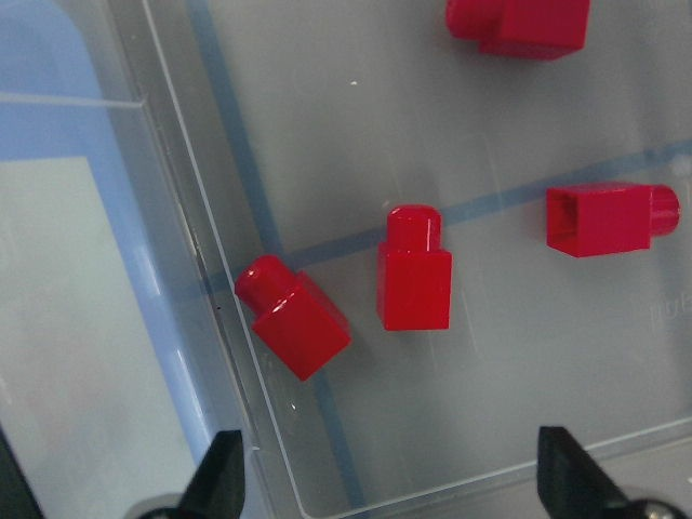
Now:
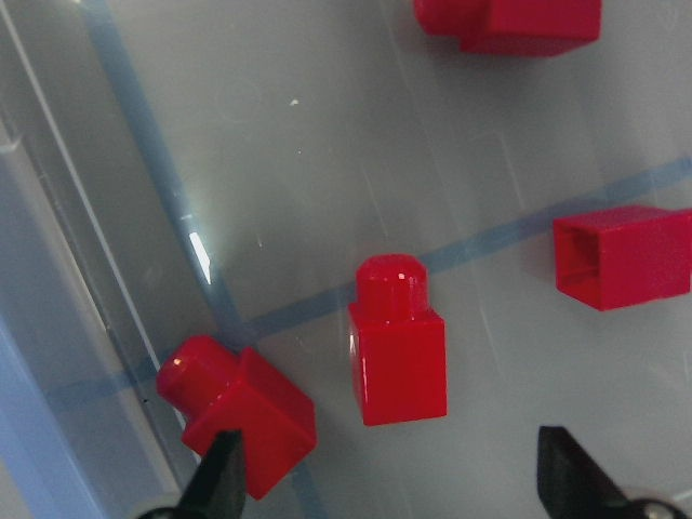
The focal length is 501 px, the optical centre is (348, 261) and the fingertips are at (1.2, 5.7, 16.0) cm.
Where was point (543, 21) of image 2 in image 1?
[539, 32]
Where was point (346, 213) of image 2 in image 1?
[383, 173]
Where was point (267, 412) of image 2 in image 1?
[315, 313]
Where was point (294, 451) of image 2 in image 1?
[332, 345]
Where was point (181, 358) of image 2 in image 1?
[253, 270]
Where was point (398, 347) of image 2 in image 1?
[415, 270]
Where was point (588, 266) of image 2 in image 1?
[573, 227]
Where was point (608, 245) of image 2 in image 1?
[584, 206]
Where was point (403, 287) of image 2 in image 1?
[423, 225]
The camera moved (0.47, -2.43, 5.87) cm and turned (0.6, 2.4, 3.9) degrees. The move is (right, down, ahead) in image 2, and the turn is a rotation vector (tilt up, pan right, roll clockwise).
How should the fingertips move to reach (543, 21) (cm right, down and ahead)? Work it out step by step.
Match in image 1: (539, 32)
Lens distortion: small
With the camera's turn undone = (539, 32) rotated by (-0.6, -2.4, -3.9) degrees = (499, 30)
Disparity in x = 499 − 543 = -44 px
Pixels from centre = 499 − 348 = 151 px
Depth = (focal length × move right − pixels from centre × move ahead) ÷ disparity = (501 × 0.47 − 151 × 5.87) ÷ (-44) = (235.47 − 886.37) ÷ (-44) = -650.9 ÷ (-44) = 14.8 cm
Right of the camera = (x − centre x) × depth ÷ focal length = (543 − 348) × 14.8 ÷ 501 = 5.8 cm
Down from the camera = (y − centre y) × depth ÷ focal length = (21 − 261) × 14.8 ÷ 501 = -7.1 cm
Offset = (right, down, depth) − fingertips = (5.8, -7.1, 14.8) − (1.2, 5.7, 16.0) = (4.6, -12.8, -1.2) cm
Between the fingers? no
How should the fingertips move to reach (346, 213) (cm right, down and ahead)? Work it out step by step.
Match in image 1: (383, 173)
Lens distortion: small
With the camera's turn undone = (383, 173) rotated by (-0.6, -2.4, -3.9) degrees = (356, 177)
Disparity in y = 177 − 213 = -36 px
Pixels from centre = 177 − 261 = -84 px
Depth = (focal length × move down − pixels from centre × move ahead) ÷ disparity = (501 × (-2.43) − (-84) × 5.87) ÷ (-36) = (-1217.43 − (-493.08)) ÷ (-36) = -724.35 ÷ (-36) = 20.1 cm
Right of the camera = (x − centre x) × depth ÷ focal length = (346 − 348) × 20.1 ÷ 501 = -0.1 cm
Down from the camera = (y − centre y) × depth ÷ focal length = (213 − 261) × 20.1 ÷ 501 = -1.9 cm
Offset = (right, down, depth) − fingertips = (-0.1, -1.9, 20.1) − (1.2, 5.7, 16.0) = (-1.3, -7.6, 4.1) cm
Between the fingers? no
